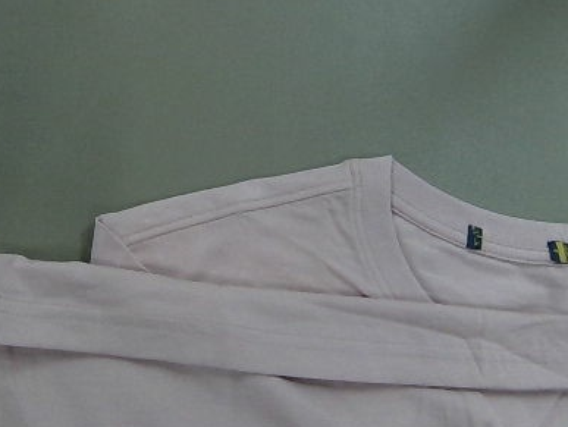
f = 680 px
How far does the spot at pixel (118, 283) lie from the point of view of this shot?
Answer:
Approximately 30.4 centimetres
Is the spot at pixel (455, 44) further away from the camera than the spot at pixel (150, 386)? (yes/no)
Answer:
Yes
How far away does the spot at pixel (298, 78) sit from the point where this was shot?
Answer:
Approximately 35.9 centimetres
